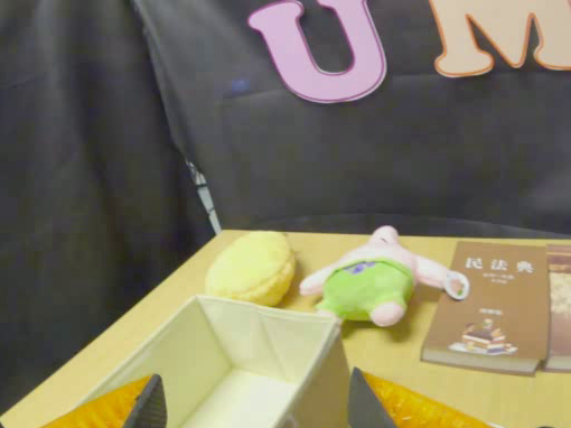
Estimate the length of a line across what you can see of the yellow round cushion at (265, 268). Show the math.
Real span ≈ 14.7 cm
Edge pixels: (215, 258), (296, 274)
Span in the image = √((296 − 215)² + (274 − 258)²) = 83 px
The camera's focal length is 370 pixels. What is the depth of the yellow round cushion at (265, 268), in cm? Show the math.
Depth = focal length × real span / span in the image = 370 × 14.7 / 83 = 65.5 cm
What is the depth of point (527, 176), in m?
0.60
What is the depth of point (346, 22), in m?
0.65
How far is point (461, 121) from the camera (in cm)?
63.4
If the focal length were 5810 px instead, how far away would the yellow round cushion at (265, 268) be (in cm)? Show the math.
Depth = focal length × real span / span in the image = 5810 × 14.7 / 83 = 1029.0 cm
